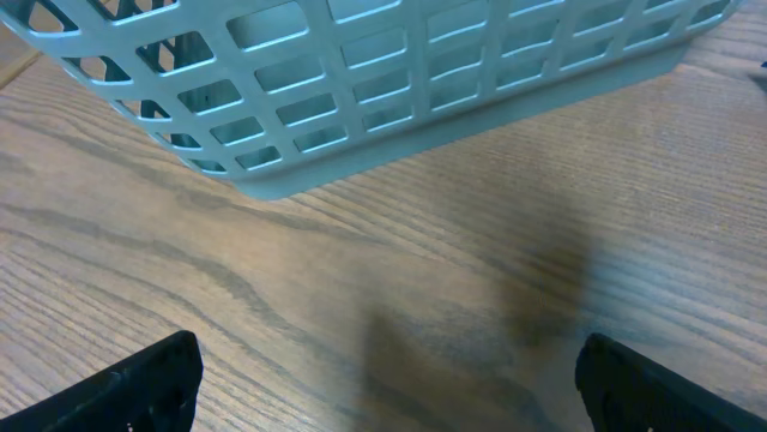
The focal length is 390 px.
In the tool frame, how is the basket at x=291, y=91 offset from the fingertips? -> Left: 3.9 cm; up: 4.8 cm; forward: 9.7 cm
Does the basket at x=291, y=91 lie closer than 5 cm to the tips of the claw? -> No
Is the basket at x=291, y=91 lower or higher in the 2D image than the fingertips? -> Higher
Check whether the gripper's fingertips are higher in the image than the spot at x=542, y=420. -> Yes
